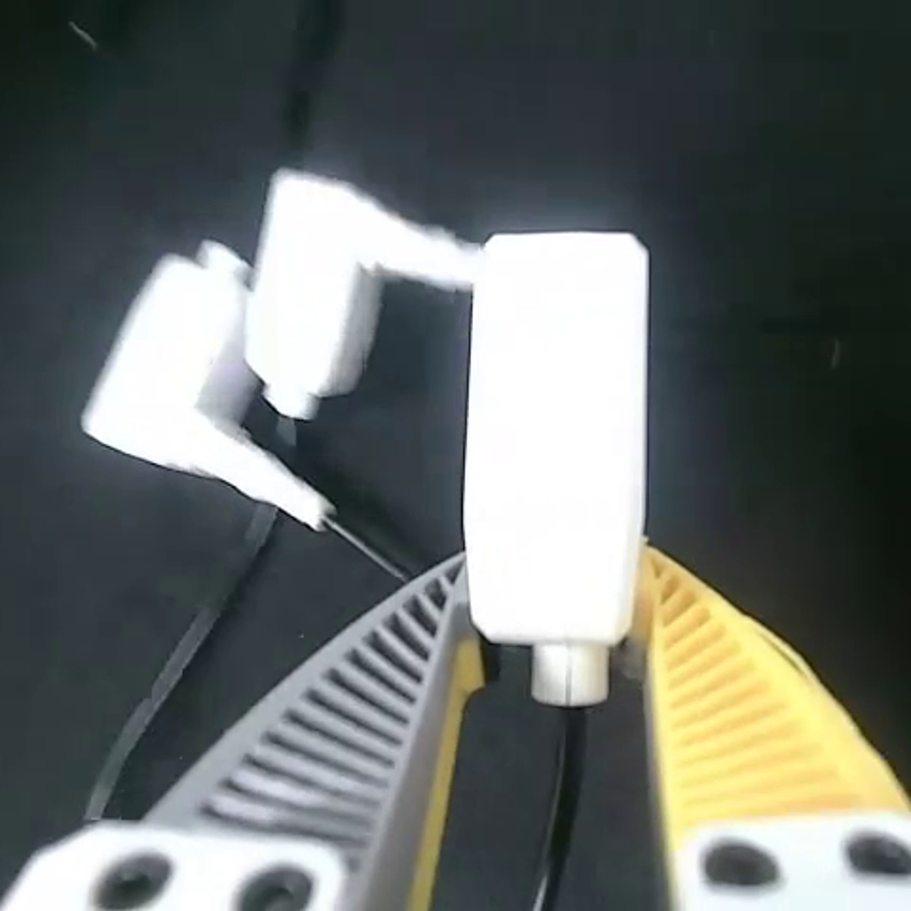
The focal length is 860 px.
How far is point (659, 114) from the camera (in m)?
0.228
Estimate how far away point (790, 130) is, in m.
0.222
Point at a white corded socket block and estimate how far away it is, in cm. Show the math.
Position in the image: (553, 484)
Edge pixels: (550, 702), (558, 234)
Size in the image = sqrt((558 - 550)^2 + (702 - 234)^2) = 468 px
Actual size: about 6.2 cm
Depth = focal length * actual size / size in the image = 860 * 6.2 / 468 = 11.4 cm
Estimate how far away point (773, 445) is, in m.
0.208
